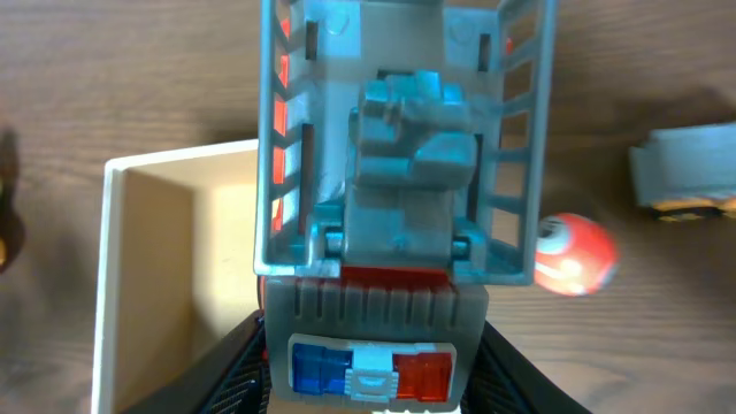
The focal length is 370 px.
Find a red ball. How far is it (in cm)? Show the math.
Position in the image: (570, 253)
Edges: (569, 296), (583, 216)
Size in the image = √((583 − 569)² + (296 − 216)²) = 81 px
Real size ≈ 5.6 cm
Distance from the camera = focal length × real size ÷ size in the image = 370 × 5.6 ÷ 81 = 25.6 cm
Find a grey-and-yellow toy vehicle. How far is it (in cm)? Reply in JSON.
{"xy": [683, 178], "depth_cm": 23.7}
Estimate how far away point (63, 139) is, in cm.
39.7
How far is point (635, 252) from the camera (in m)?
0.291
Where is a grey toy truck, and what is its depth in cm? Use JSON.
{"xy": [403, 173], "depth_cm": 6.7}
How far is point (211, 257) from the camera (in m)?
0.349
